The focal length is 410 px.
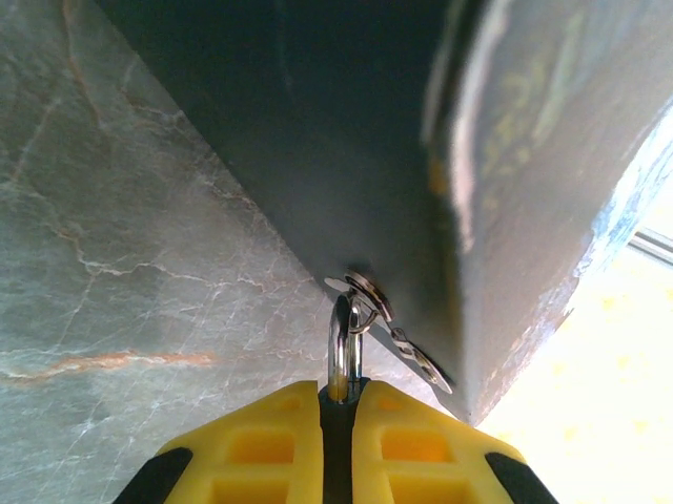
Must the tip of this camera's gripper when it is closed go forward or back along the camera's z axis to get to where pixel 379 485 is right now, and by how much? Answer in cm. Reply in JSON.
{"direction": "back", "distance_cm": 3.8}

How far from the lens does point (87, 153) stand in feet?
0.263

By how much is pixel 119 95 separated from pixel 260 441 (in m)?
0.069

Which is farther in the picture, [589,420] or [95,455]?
[589,420]

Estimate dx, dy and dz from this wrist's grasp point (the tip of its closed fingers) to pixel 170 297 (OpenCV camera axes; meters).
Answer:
(-0.046, -0.022, 0.022)

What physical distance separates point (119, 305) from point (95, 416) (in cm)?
4.1

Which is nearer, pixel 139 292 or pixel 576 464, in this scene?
pixel 139 292

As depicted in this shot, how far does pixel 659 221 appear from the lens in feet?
2.165

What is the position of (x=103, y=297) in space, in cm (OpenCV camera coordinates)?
(-5.6, 1.1, 10.0)

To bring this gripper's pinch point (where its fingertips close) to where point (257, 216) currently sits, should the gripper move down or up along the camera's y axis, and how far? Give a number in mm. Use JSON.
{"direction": "up", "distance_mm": 45}

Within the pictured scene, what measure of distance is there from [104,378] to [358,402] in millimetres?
77

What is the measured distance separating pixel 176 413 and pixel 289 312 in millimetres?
54

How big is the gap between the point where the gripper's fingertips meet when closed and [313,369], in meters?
0.116

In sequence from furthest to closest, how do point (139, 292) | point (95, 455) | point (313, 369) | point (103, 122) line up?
1. point (313, 369)
2. point (95, 455)
3. point (139, 292)
4. point (103, 122)

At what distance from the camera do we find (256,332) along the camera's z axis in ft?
0.505

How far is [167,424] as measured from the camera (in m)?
0.148

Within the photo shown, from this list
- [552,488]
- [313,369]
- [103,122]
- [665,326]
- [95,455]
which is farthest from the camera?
[665,326]

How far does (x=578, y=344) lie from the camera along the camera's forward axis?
666mm

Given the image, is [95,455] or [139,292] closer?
[139,292]

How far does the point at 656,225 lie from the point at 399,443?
2.616 feet

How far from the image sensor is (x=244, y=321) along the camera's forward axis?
0.479 feet

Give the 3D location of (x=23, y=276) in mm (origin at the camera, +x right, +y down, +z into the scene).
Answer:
(-63, 5, 84)

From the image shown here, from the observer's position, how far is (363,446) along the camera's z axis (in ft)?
0.213

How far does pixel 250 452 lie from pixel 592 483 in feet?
2.285

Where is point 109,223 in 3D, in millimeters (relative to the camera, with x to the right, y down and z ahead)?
(-49, -7, 91)

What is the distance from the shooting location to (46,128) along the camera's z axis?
7.3 cm

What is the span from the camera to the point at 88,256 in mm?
92
